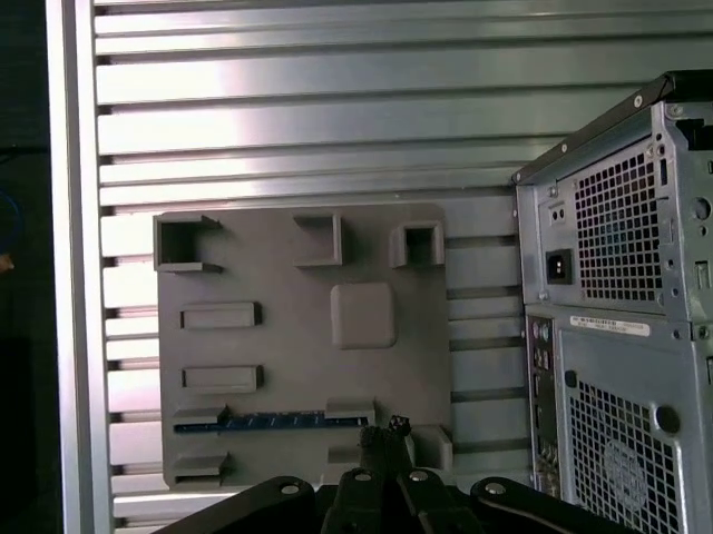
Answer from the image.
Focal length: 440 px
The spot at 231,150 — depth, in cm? Approx. 33.9 cm.
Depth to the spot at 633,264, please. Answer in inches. Approx. 8.8 in.
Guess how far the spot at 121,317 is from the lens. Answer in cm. Approx. 33.5 cm.
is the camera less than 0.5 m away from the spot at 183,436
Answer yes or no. Yes.
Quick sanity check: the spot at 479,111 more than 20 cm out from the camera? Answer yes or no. Yes.
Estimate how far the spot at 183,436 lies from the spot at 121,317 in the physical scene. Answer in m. Approx. 0.101 m.
